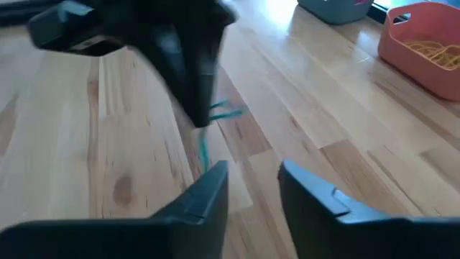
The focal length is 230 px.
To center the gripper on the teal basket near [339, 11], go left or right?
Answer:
right
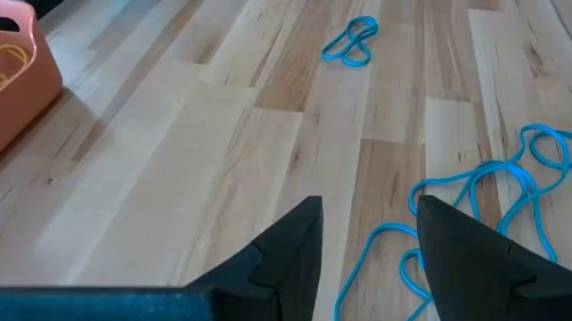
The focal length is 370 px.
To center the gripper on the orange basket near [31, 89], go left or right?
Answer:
left
